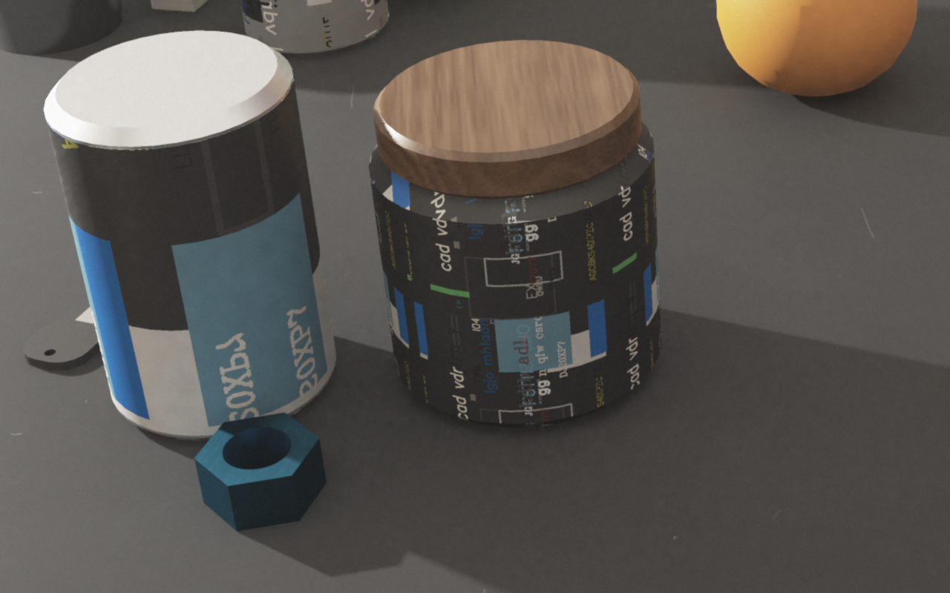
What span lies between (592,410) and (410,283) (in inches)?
2.71

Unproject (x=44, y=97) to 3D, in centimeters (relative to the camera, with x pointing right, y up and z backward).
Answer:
(-19.0, 8.8, -79.4)

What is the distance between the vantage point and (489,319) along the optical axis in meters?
0.528

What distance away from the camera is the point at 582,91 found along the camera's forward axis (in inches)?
20.93

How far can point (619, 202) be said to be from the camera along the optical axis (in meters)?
0.520

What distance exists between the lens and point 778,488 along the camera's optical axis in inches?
20.44

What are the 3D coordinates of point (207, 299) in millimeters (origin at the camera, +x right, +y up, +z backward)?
(-79, -1, -532)

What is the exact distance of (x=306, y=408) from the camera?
57.3 centimetres

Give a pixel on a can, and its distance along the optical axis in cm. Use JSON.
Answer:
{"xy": [194, 229], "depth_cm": 51.9}

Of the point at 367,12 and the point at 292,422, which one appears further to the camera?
the point at 367,12

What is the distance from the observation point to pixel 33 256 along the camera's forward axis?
26.51 inches

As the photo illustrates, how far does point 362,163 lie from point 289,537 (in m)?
0.230

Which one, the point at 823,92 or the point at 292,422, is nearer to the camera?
the point at 292,422

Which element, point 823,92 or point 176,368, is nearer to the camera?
point 176,368

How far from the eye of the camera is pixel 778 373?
0.568 m

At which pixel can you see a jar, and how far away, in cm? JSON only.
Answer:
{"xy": [517, 231], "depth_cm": 51.1}

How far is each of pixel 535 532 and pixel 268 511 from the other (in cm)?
7.8

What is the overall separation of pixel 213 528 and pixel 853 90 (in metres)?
0.344

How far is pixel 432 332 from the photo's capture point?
540 mm
